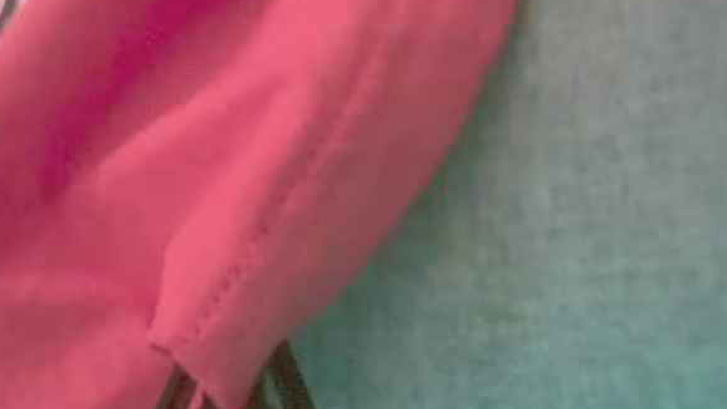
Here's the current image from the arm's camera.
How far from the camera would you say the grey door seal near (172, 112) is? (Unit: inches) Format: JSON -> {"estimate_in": null}
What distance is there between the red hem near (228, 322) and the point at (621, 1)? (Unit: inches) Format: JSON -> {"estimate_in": 3.0}
